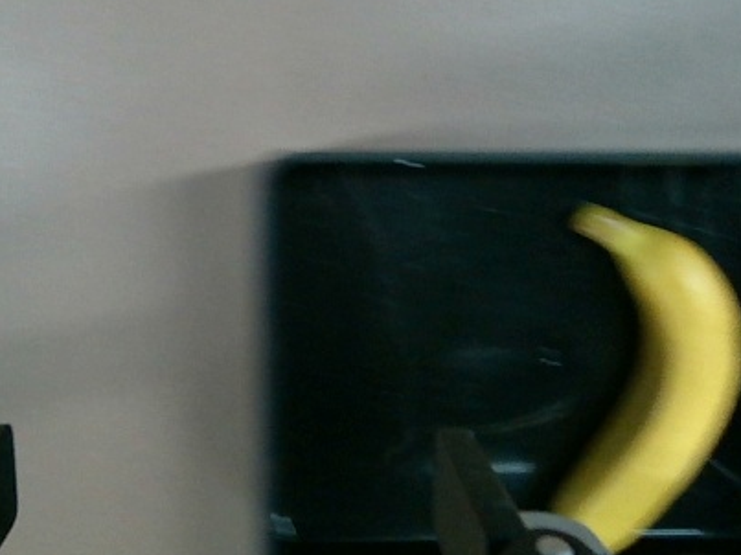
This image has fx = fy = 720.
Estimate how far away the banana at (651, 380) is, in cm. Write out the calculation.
Actual span ≈ 15.8 cm
Edge pixels: (642, 532), (661, 229)
Span in the image = √((661 - 642)² + (532 - 229)²) = 304 px
Distance = focal length · actual span / span in the image = 720 · 15.8 / 304 = 37.4 cm
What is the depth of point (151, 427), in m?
0.40
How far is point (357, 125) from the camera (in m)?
0.37
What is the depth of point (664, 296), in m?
0.35
